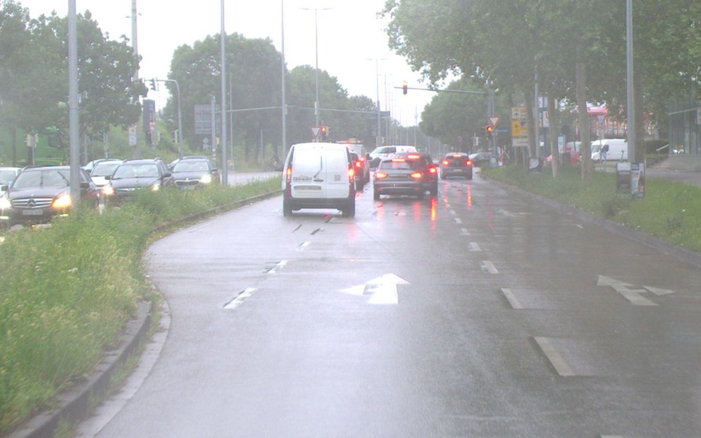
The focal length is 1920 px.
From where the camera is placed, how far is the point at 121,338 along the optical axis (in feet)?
46.1

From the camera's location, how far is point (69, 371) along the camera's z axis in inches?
452

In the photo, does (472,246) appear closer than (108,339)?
No

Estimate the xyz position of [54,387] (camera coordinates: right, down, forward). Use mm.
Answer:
(-1698, 960, 11094)

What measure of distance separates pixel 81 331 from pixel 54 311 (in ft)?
7.41

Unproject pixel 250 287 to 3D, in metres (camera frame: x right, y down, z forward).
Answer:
(-1.15, 0.79, 22.29)

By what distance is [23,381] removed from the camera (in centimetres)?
986

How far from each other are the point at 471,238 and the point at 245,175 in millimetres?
28388

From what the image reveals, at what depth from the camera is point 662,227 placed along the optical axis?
35.1 metres

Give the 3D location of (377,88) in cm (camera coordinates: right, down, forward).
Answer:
(46, -221, 3259)

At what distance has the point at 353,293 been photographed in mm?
21012

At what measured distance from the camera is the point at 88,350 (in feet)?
38.8

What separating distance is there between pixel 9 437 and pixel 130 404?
2497 millimetres

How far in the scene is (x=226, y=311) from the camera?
18819mm

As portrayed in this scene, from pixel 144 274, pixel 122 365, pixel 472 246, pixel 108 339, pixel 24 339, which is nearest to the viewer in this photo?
pixel 24 339

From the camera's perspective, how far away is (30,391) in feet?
33.9

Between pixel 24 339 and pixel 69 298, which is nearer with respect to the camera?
pixel 24 339

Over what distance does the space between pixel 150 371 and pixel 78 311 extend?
674 millimetres

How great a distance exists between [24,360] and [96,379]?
186 cm

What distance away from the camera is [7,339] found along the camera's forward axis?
9677mm

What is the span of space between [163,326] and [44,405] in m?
5.86

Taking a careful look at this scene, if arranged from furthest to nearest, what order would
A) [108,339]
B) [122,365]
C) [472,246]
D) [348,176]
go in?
[348,176], [472,246], [108,339], [122,365]

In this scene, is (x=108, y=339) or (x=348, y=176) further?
(x=348, y=176)
